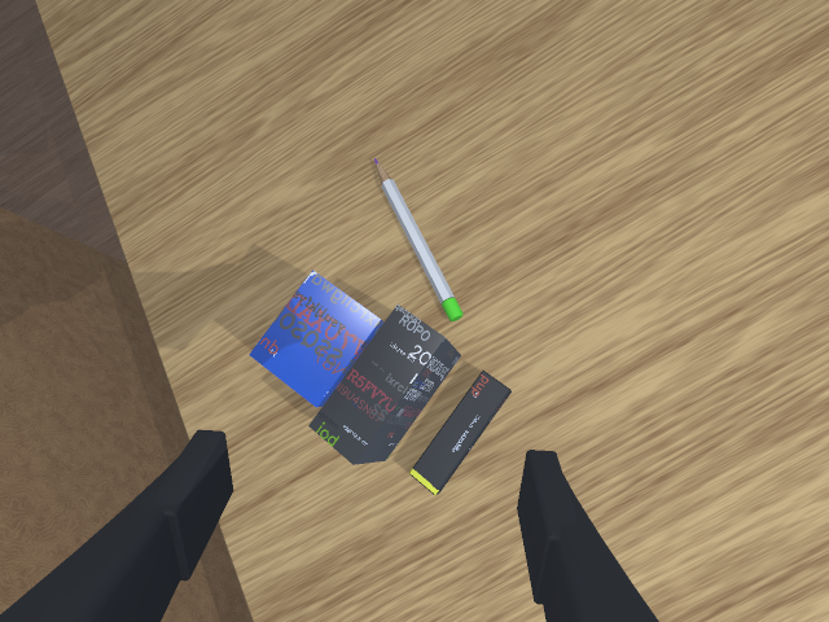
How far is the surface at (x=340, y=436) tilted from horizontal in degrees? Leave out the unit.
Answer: 0
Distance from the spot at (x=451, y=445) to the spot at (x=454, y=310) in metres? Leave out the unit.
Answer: 0.084
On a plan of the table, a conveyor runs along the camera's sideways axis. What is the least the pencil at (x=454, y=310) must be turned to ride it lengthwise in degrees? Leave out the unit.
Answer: 65
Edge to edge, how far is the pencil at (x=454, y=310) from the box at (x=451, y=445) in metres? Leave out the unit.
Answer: 0.039
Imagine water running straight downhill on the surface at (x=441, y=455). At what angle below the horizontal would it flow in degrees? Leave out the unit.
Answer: 0
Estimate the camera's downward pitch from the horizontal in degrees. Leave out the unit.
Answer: 70
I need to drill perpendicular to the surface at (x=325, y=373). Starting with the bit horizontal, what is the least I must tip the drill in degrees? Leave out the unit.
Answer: 80
